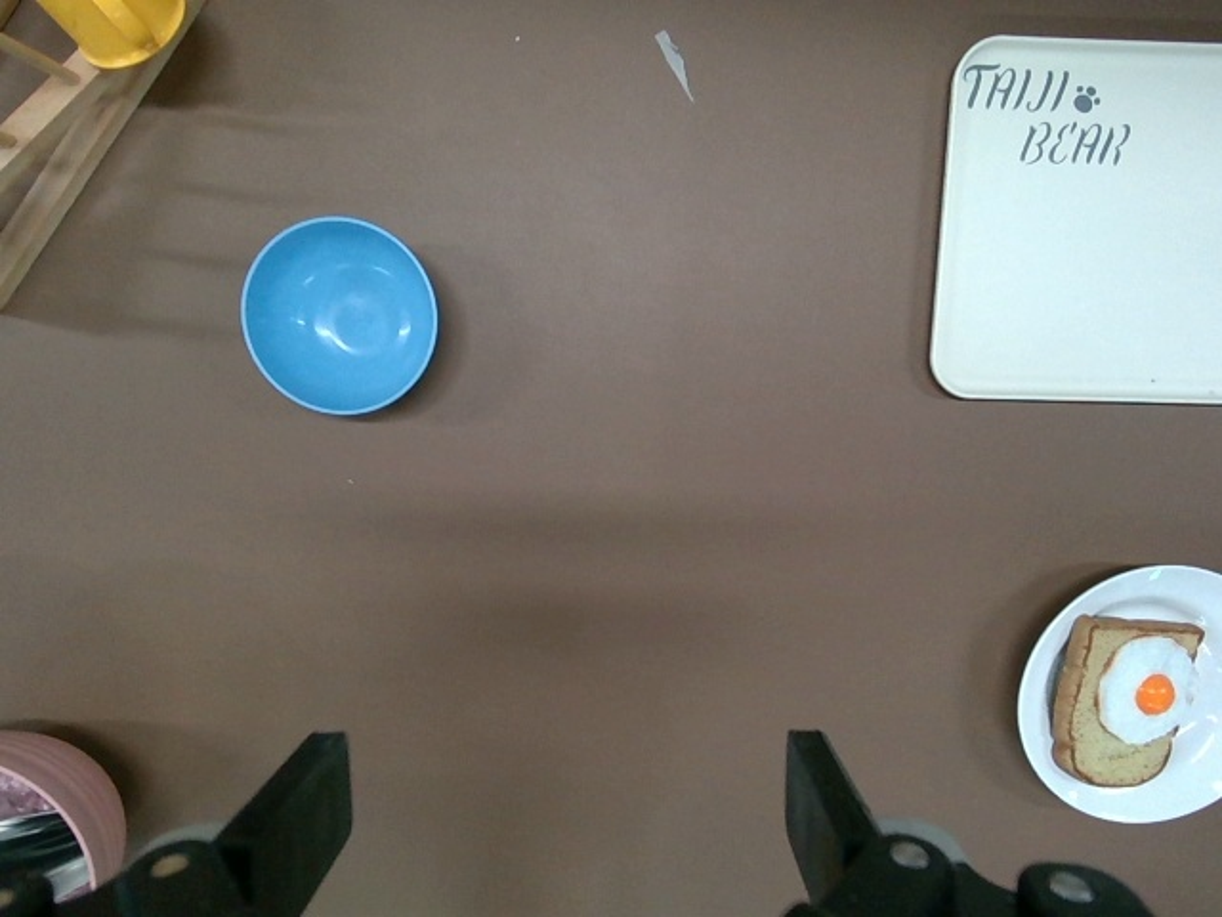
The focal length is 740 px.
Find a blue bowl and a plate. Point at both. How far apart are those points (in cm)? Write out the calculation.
Blue bowl: at (337, 297), depth ≈ 54.0 cm
Plate: at (1165, 593), depth ≈ 58.7 cm
Gap in the image plane ≈ 68.3 cm
Depth gap = 58.7 - 54.0 = 4.7 cm
Distance = √(gap in the image plane² + depth gap²) = √(68.3² + 4.7²) = 68.5 cm
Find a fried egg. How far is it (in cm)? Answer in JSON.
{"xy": [1148, 686], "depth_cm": 58.0}
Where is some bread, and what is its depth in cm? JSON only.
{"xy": [1089, 753], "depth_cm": 58.8}
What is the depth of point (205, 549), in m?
0.580
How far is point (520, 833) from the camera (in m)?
0.622
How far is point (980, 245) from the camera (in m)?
0.565
